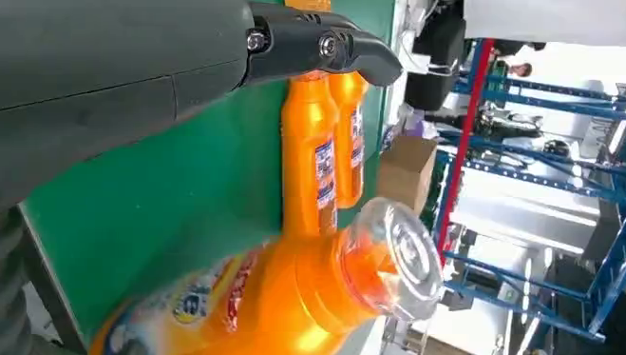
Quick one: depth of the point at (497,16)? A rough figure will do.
Maybe 110 centimeters.
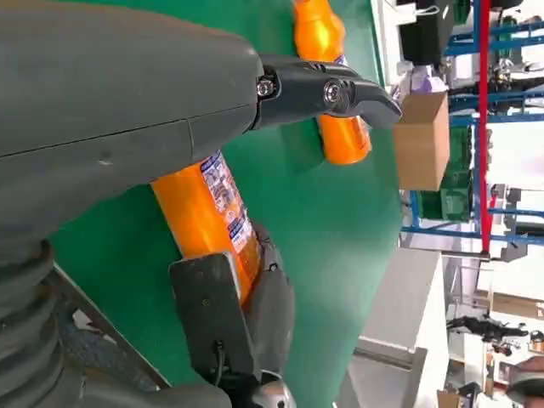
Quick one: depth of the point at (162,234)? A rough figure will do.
Maybe 36 centimeters.
